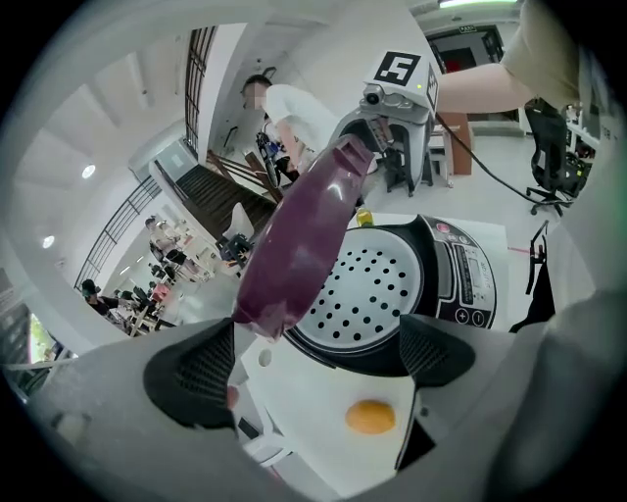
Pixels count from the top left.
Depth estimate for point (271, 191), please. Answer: about 109.2 in
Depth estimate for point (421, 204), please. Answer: about 61.6 in
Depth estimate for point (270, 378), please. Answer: about 13.1 in
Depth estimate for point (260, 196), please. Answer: about 130.5 in
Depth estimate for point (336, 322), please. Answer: about 9.1 in
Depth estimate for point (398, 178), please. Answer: about 77.3 in
